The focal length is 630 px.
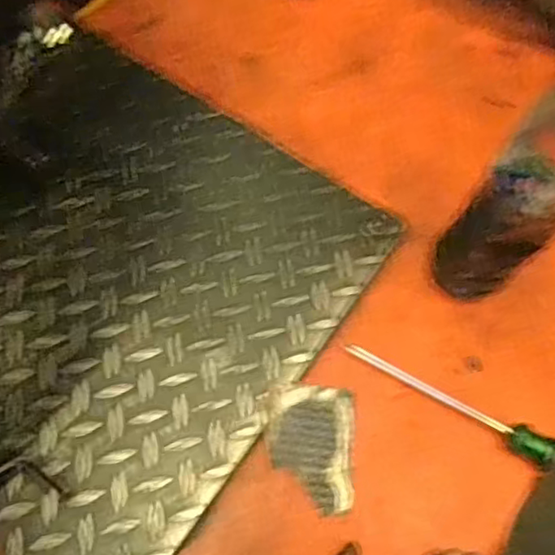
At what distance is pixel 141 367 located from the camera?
1.962 ft

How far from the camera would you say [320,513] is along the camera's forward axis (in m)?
0.561

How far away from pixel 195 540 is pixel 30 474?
160mm

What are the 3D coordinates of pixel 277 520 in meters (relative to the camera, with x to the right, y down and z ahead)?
(0.000, 0.218, 0.554)

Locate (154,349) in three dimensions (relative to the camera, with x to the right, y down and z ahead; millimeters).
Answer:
(-121, 72, 607)

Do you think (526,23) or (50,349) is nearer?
(50,349)

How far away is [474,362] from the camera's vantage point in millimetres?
643

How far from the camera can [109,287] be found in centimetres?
63.1

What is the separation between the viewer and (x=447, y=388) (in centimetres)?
63.6

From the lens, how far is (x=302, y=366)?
2.030 ft

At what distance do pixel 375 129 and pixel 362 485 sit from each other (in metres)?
0.410

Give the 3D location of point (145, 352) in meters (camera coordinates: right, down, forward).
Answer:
(-0.131, 0.074, 0.605)

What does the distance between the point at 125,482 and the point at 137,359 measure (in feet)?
0.382

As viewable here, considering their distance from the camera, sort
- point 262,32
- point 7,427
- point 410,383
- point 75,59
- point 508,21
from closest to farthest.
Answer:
1. point 7,427
2. point 410,383
3. point 75,59
4. point 262,32
5. point 508,21

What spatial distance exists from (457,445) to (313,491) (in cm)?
14.2

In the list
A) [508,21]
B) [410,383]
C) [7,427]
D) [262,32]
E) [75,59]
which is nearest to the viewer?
[7,427]

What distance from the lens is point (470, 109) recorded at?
76.8 cm

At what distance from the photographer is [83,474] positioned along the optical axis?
54.8cm

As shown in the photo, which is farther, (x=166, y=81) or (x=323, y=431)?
(x=166, y=81)

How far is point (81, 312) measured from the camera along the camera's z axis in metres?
0.617

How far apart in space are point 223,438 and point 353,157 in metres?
0.359

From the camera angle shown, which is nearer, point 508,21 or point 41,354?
point 41,354

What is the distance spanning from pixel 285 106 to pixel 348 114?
7.5 cm
